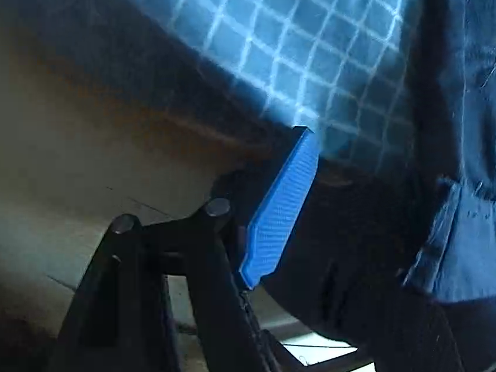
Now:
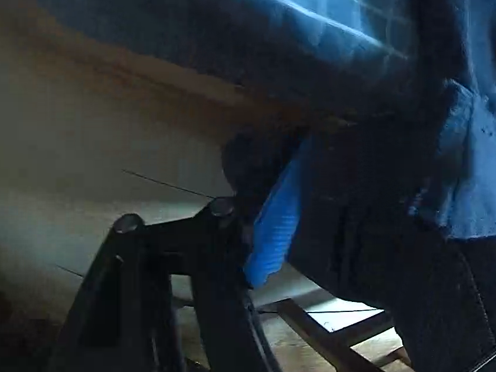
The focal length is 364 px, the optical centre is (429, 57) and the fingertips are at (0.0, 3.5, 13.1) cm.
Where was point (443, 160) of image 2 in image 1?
[433, 242]
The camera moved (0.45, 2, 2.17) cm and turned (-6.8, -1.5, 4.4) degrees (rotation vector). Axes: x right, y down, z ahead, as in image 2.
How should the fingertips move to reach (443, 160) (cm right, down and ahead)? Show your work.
Match in image 1: (433, 242)
Lens distortion: too large to triangulate
Depth by eye ≈ 10.7 cm
Right of the camera = (x - centre x) × depth / focal length = (443 - 429) × 10.7 / 364 = 0.4 cm
Down from the camera = (y - centre y) × depth / focal length = (160 - 57) × 10.7 / 364 = 3.0 cm
From the fingertips = (right, down, depth) - fingertips = (0.4, 3.0, 10.7) - (0.0, 3.5, 13.1) = (0.4, -0.5, -2.4) cm
Between the fingers? yes
